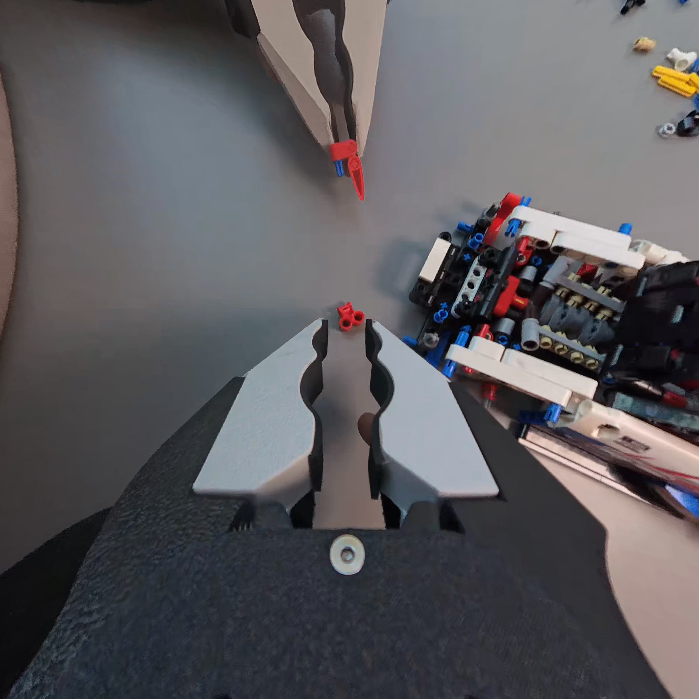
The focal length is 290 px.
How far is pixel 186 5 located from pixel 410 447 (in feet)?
1.061

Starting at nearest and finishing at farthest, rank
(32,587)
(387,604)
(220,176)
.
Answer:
(387,604), (32,587), (220,176)

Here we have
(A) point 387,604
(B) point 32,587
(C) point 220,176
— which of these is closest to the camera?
(A) point 387,604

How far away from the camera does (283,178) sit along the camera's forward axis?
18.9 centimetres

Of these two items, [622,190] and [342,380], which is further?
[622,190]

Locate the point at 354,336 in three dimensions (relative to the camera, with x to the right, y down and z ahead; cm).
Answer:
(0.3, -0.8, 17.6)

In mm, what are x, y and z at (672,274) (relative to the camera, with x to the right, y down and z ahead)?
(132, -31, 120)

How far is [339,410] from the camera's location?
0.169 metres

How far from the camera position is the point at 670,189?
0.193 metres

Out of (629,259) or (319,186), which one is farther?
(319,186)

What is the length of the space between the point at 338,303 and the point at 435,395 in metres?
0.104

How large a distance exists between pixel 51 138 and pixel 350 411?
26.0 cm

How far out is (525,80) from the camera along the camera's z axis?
0.664 ft

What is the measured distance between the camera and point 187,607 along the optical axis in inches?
1.72

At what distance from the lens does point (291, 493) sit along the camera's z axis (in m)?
0.070

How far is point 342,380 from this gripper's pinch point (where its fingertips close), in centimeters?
3.8

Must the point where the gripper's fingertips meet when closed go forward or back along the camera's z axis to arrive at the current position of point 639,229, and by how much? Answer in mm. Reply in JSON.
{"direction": "forward", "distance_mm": 36}

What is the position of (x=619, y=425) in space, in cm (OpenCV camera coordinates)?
(11.4, 3.2, 12.3)

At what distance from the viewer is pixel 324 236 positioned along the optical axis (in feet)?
0.605

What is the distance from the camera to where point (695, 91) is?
0.201m

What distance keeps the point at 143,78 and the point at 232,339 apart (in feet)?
0.626

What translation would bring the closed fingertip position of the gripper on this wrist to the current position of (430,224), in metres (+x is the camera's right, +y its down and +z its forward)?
(0.051, -0.065, 0.034)

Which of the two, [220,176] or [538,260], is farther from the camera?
[220,176]

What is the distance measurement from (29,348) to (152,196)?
0.115 meters

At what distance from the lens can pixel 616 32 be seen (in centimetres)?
20.9

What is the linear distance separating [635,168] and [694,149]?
0.044m

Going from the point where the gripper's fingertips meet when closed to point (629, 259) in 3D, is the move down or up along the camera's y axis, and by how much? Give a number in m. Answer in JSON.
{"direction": "up", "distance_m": 0.028}
